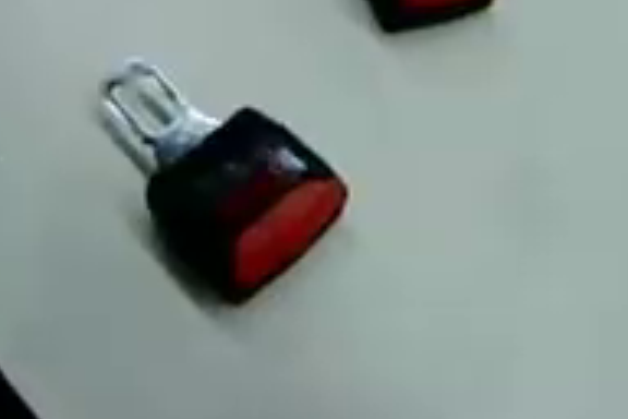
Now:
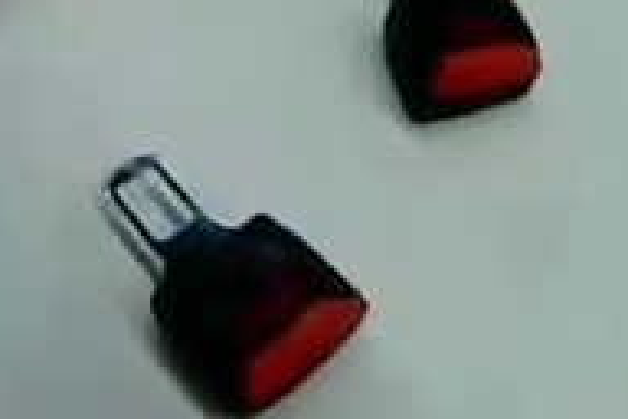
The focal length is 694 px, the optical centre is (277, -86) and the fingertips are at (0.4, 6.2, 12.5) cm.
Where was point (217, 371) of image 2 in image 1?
[209, 258]
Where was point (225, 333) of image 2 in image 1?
[215, 217]
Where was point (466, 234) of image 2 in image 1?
[436, 133]
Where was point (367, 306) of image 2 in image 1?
[348, 191]
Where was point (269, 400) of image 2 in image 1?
[259, 285]
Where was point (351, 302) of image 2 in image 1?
[334, 185]
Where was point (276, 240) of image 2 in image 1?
[261, 130]
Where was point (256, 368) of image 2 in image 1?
[246, 249]
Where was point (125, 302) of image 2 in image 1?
[120, 200]
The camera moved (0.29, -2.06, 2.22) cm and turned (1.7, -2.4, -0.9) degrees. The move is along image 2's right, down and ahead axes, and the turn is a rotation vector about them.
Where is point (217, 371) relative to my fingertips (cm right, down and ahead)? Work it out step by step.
Match in image 1: (209, 258)
Lens distortion: too large to triangulate
Estimated depth: about 16.2 cm
Right of the camera: about -1.7 cm
Down from the camera: about 12.7 cm
From the fingertips = (right, down, depth) - fingertips = (-1.7, 12.7, 16.2) - (0.4, 6.2, 12.5) = (-2.1, 6.5, 3.7) cm
Between the fingers? no
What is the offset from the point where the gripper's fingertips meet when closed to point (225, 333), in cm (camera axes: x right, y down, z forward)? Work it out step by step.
Match in image 1: (215, 217)
Lens distortion: too large to triangulate
Estimated depth: about 16.5 cm
Right of the camera: about -1.4 cm
Down from the camera: about 11.5 cm
From the fingertips = (right, down, depth) - fingertips = (-1.4, 11.5, 16.5) - (0.4, 6.2, 12.5) = (-1.8, 5.3, 4.0) cm
Between the fingers? no
